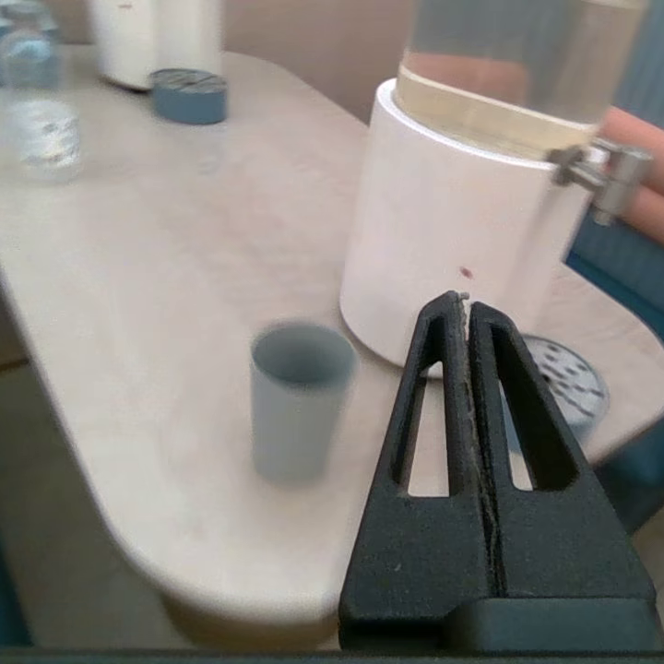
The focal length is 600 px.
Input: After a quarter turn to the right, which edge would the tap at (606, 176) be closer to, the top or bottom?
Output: Bottom
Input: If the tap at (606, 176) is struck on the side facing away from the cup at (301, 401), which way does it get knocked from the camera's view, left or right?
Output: Left
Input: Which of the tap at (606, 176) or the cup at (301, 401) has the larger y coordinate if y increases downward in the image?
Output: The cup
